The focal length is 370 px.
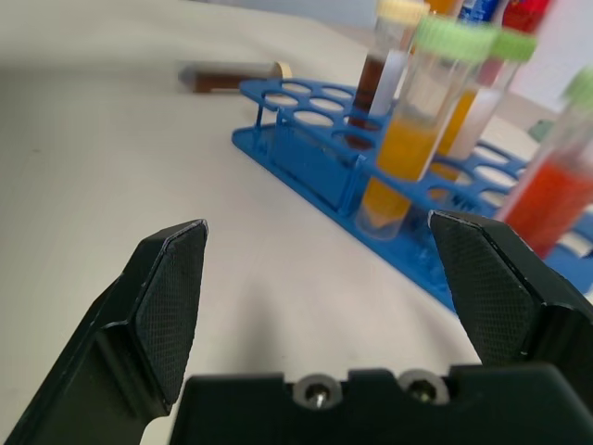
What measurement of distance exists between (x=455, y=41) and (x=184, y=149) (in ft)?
0.600

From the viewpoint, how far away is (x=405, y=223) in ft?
0.768

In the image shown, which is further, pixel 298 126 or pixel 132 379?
pixel 298 126

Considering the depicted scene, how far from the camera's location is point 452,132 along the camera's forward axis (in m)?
0.231

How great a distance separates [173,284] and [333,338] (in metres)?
0.103

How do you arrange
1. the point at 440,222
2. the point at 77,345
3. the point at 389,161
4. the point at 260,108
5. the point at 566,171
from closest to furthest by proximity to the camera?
the point at 77,345
the point at 440,222
the point at 566,171
the point at 389,161
the point at 260,108

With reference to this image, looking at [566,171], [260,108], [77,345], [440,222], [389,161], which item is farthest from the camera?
[260,108]

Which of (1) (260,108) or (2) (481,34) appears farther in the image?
(1) (260,108)

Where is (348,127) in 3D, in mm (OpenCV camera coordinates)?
(37, -62, 241)

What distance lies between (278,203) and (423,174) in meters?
0.089

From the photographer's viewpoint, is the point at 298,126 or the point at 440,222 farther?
the point at 298,126

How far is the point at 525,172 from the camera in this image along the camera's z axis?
0.158 metres

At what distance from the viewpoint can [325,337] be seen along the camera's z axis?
6.35 inches

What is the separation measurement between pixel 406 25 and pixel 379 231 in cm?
13.5

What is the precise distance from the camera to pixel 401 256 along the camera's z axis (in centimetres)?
21.3

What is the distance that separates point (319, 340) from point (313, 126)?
0.133m

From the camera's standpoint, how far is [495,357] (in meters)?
0.073

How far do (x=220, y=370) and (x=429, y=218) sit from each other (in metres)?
0.094

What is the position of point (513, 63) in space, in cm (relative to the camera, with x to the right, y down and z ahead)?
(12.3, -8.8, 20.1)

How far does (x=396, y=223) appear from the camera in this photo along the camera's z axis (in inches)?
8.56

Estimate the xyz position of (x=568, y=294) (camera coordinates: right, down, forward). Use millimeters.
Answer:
(47, 12, 62)

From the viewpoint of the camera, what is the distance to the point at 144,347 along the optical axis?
63 millimetres

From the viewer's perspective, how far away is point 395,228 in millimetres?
219
